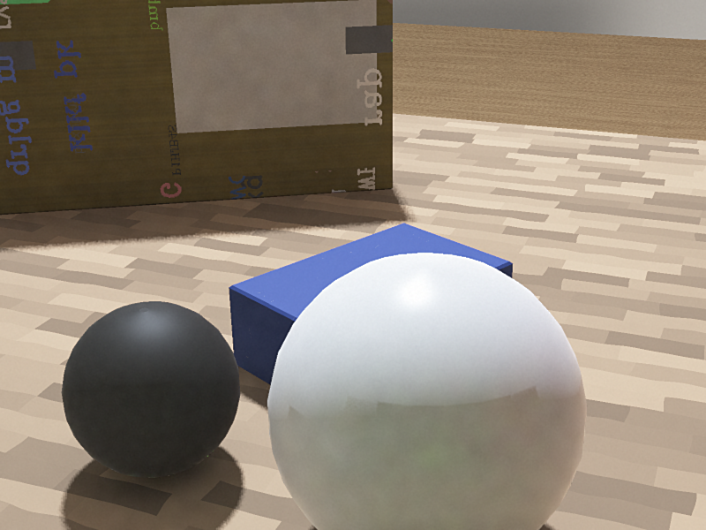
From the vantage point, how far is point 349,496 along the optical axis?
0.19m

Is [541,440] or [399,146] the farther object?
[399,146]

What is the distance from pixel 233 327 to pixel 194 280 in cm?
6.8

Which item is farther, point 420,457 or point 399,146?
point 399,146

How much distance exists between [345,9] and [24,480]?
237 mm

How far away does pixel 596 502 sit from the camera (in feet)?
0.78

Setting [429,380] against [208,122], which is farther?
[208,122]

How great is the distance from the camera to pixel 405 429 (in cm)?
18.1

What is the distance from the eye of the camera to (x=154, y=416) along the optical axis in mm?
226

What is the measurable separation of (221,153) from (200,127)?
0.01 meters

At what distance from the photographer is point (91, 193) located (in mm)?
423

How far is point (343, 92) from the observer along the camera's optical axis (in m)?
0.42

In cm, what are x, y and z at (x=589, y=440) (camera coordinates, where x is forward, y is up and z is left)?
(26.1, -4.6, -6.2)

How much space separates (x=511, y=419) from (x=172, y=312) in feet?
0.30

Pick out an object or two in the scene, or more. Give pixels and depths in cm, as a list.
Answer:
- ball [426,401]: 18.1 cm

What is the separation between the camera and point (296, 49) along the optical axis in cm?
41.2

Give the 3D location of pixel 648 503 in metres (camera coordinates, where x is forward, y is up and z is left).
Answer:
(0.237, -0.056, -0.069)

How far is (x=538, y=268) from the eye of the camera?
1.187ft
